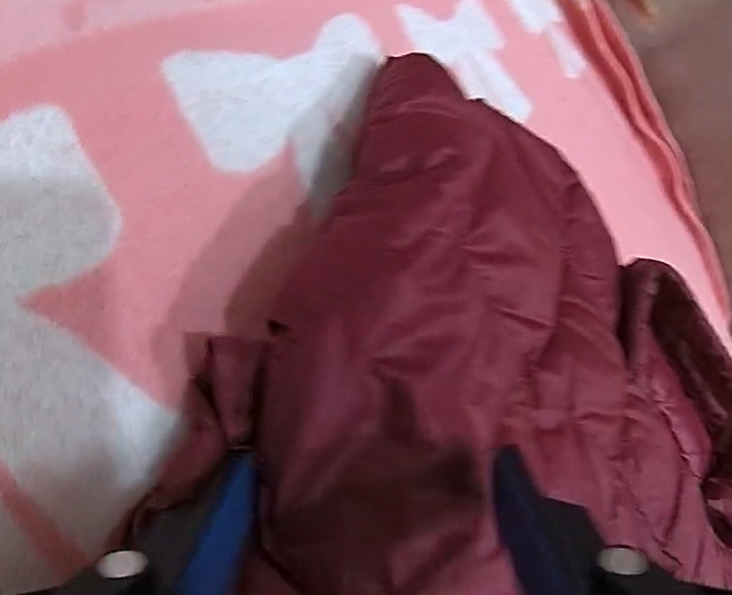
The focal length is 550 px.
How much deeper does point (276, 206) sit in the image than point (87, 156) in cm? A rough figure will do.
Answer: 4
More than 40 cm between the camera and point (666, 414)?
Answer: nope
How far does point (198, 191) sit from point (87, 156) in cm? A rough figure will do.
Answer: 3
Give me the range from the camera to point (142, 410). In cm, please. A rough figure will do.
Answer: 11
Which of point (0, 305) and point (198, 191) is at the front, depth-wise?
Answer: point (0, 305)
